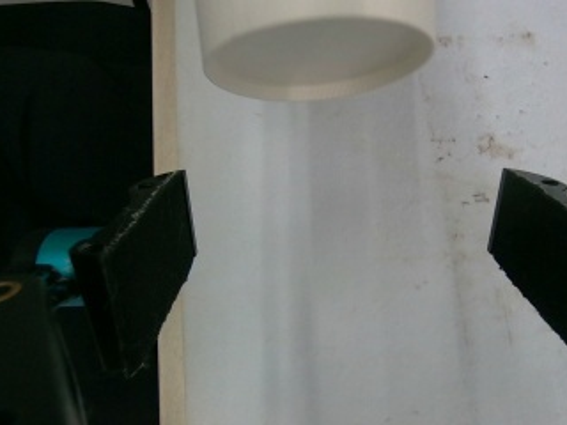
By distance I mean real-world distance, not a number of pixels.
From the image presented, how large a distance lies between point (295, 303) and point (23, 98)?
11.99 inches

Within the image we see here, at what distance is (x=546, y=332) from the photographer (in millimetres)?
188

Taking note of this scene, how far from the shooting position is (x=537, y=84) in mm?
215

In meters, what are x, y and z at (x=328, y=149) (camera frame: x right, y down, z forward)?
(0.025, -0.035, 0.211)

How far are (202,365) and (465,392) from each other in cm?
13.0

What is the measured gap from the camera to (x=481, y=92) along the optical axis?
21.5 centimetres

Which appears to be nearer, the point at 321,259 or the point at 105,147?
the point at 321,259

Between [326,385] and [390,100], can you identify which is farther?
[390,100]

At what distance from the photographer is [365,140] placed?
212 mm

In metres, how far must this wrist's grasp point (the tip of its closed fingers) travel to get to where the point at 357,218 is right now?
0.094

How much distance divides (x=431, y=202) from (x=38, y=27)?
45.5cm

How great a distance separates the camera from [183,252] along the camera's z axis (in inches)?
3.96

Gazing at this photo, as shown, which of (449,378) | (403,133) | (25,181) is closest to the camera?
(449,378)

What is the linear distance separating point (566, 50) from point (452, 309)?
17.2 cm

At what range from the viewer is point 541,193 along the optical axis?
0.082 m

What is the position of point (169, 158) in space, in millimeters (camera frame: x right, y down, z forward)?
(-61, -29, 213)

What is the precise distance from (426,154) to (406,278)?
0.228 feet

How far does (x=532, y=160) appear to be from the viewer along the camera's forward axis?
0.206 meters

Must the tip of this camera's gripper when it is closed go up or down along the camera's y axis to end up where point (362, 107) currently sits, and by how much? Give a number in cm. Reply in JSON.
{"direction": "up", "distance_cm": 6.6}

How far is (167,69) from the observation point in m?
0.223

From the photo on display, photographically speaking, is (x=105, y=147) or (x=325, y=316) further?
(x=105, y=147)

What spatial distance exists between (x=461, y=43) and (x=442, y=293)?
0.148 meters

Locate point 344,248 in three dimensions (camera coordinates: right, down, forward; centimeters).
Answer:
(3.2, 1.9, 20.0)

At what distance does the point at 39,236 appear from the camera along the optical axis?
0.087m

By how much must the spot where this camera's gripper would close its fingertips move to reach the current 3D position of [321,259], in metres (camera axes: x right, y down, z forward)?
(0.003, 0.018, 0.088)

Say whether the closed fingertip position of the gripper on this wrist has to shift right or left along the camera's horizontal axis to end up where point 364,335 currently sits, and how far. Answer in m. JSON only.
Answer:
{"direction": "right", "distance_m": 0.024}

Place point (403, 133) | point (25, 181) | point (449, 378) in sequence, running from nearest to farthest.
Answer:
1. point (449, 378)
2. point (403, 133)
3. point (25, 181)
